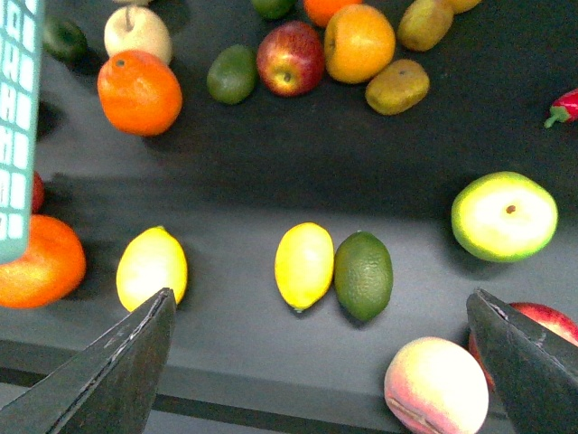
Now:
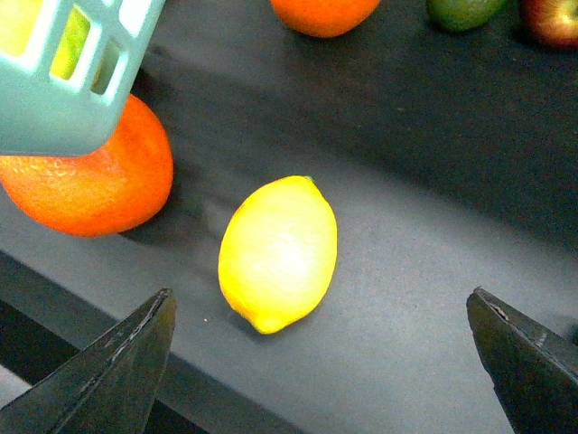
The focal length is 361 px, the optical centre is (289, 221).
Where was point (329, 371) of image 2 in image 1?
[206, 330]
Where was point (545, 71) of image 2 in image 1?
[295, 109]
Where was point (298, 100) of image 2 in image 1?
[153, 178]
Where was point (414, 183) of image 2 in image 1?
[232, 205]
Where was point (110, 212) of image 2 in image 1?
[49, 285]
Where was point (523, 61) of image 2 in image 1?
[282, 107]
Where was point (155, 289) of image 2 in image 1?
[96, 322]
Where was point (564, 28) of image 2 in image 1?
[285, 87]
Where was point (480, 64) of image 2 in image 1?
[257, 117]
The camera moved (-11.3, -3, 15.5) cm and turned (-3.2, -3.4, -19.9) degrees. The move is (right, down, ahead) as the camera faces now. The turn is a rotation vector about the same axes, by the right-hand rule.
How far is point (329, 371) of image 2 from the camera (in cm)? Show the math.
Match in image 1: (206, 330)
Lens distortion: small
Without the rotation = (206, 330) rotated by (3.2, 3.4, 19.9) degrees = (201, 277)
Parallax in x = 201 - 329 = -128 px
Pixels from centre = 201 - 289 = -88 px
Depth = (focal length * move right - pixels from centre * move ahead) / parallax = (361 * (-11.3) - (-88) * 15.5) / (-128) = (-4079.3 - (-1364)) / (-128) = -2715.3 / (-128) = 21.2 cm
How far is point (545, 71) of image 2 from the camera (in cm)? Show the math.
Match in image 1: (295, 109)
Lens distortion: small
Without the rotation = (295, 109) rotated by (3.2, 3.4, 19.9) degrees = (359, 99)
Parallax in x = 359 - 545 = -186 px
Pixels from centre = 359 - 289 = 70 px
Depth = (focal length * move right - pixels from centre * move ahead) / parallax = (361 * (-11.3) - 70 * 15.5) / (-186) = (-4079.3 - 1085) / (-186) = -5164.3 / (-186) = 27.8 cm
